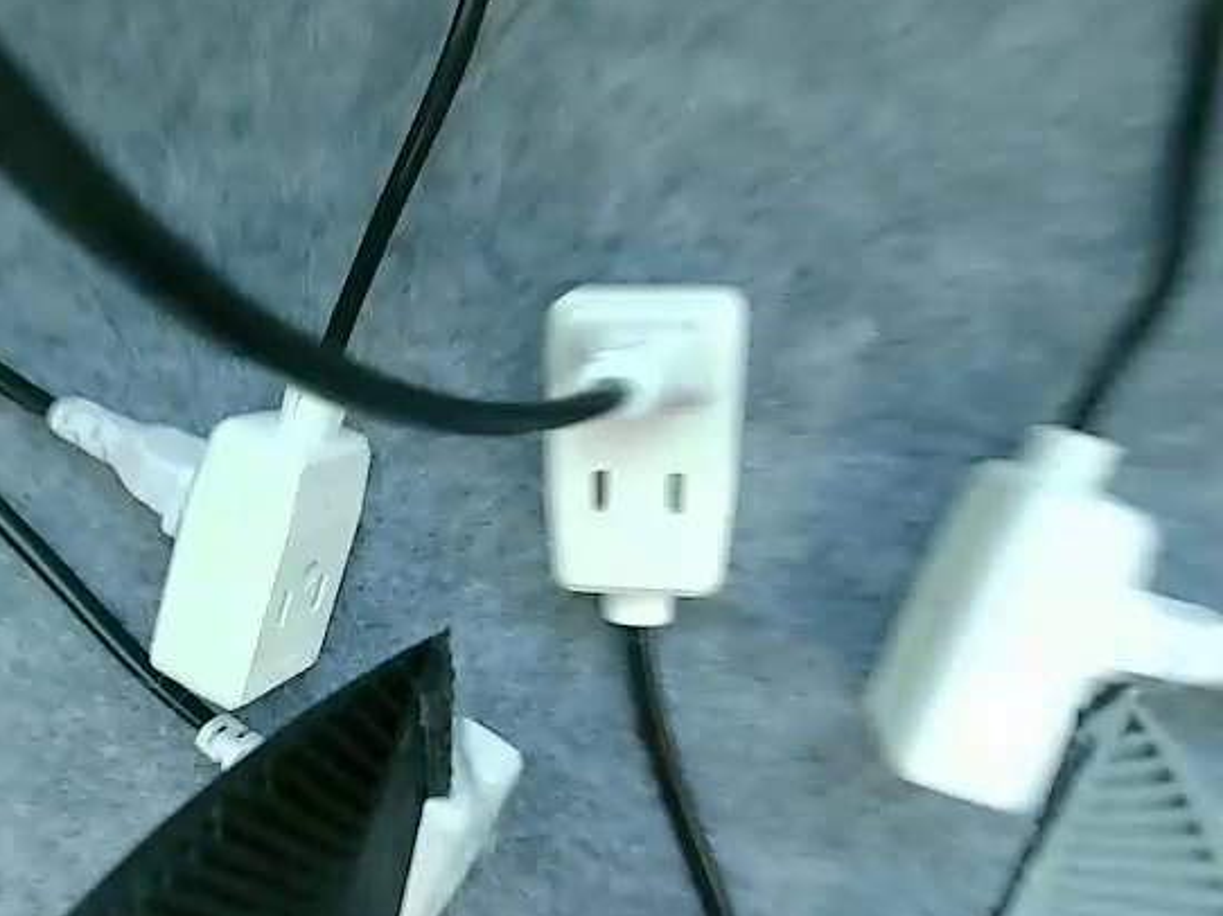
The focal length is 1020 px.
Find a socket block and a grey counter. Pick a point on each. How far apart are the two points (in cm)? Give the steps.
Socket block: at (641, 517), depth ≈ 16.0 cm
Grey counter: at (863, 190), depth ≈ 15.9 cm
Gap in the image plane ≈ 6.1 cm
Depth gap = 16.0 − 15.9 = 0.1 cm
Distance = √(gap in the image plane² + depth gap²) = √(6.1² + 0.1²) = 6.1 cm
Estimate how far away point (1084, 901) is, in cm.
8.4
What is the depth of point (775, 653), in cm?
18.2
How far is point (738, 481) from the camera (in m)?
0.175
